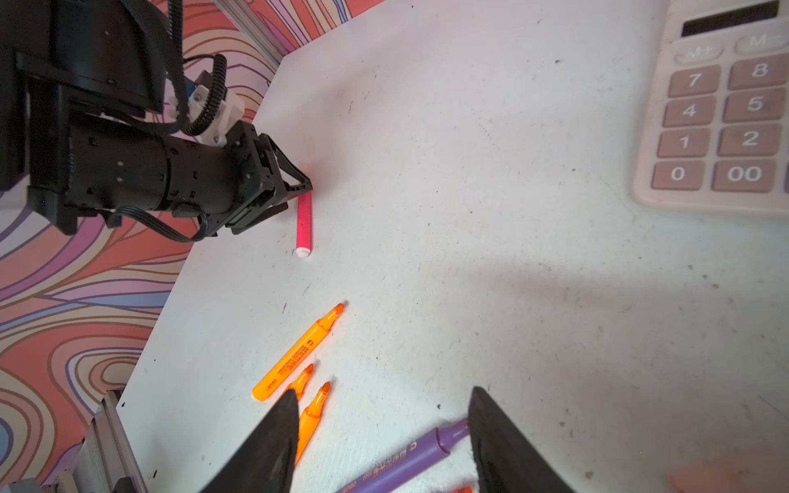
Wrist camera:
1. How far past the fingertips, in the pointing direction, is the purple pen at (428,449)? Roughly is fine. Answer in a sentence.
Only counting the approach direction, the purple pen at (428,449) is forward of the fingertip plane by 3 cm.
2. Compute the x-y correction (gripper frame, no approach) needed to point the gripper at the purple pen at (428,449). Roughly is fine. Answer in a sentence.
The end effector points straight at the purple pen at (428,449) after shifting 3 cm to the right and 8 cm down.
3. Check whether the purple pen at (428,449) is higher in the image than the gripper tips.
No.
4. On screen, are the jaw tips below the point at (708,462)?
No.
